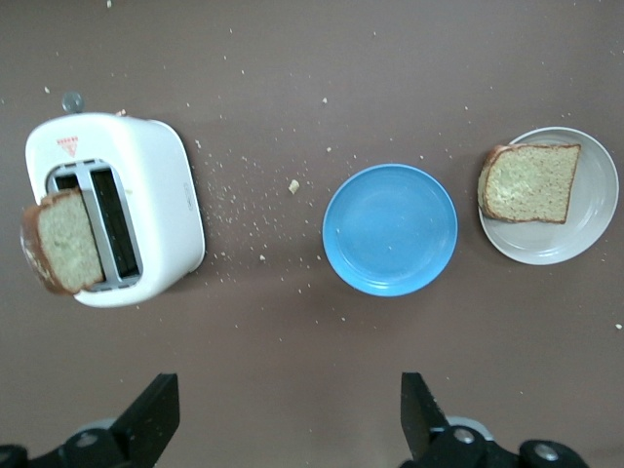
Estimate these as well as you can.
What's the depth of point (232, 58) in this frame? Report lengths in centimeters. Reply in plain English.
The picture puts point (232, 58) at a depth of 53.5 centimeters.
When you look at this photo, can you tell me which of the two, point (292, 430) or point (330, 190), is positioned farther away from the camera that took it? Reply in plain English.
Comparing point (292, 430) with point (330, 190), the object at greater depth is point (292, 430).
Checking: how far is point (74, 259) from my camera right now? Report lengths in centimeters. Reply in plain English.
Relative to the camera, point (74, 259) sits at a depth of 39.9 centimeters.
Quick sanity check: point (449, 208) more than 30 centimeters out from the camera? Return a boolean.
True
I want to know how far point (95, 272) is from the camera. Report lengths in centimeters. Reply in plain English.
In camera coordinates, point (95, 272) has a depth of 42.8 centimeters.
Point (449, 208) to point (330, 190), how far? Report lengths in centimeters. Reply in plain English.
Going straight from point (449, 208) to point (330, 190) covers 17.6 centimeters.
